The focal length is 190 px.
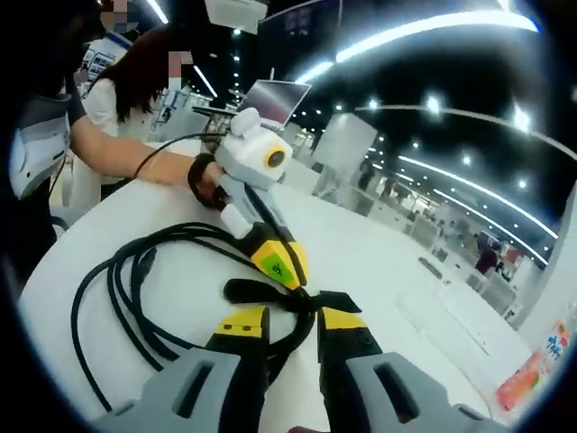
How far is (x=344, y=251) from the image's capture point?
34.1 cm

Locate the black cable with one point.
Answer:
[135, 298]

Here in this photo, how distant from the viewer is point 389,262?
399mm

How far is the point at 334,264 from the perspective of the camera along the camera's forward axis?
0.274m

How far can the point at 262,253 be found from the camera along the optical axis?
0.167 metres

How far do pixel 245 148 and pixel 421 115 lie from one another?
408.1 centimetres

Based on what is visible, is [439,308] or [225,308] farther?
[439,308]

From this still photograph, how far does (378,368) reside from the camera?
4.6 centimetres

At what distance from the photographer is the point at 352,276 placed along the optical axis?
0.859ft

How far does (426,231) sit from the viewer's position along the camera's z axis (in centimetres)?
188.2

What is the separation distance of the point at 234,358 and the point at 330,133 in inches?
194.17

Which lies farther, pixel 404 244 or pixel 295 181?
pixel 295 181

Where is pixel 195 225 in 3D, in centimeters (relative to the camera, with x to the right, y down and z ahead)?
(-11.6, 1.0, 19.0)

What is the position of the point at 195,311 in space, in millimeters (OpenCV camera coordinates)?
(-72, 65, 105)

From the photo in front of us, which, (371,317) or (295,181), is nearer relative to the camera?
(371,317)

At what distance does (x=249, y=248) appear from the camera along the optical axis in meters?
0.173

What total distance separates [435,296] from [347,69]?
3722 millimetres

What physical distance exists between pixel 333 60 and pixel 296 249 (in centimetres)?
339.9
